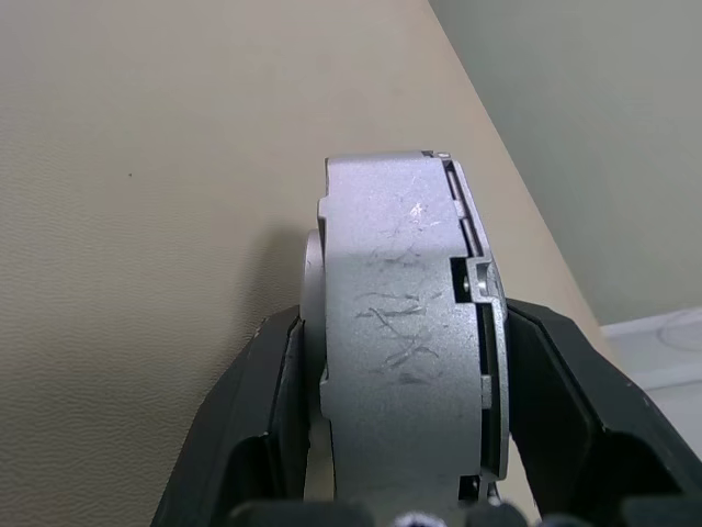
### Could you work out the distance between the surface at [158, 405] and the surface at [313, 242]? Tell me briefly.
About 2.0 inches, straight-line.

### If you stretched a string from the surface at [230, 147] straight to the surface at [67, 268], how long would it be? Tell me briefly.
They're about 2.2 inches apart.

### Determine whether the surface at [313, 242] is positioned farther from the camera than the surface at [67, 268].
yes

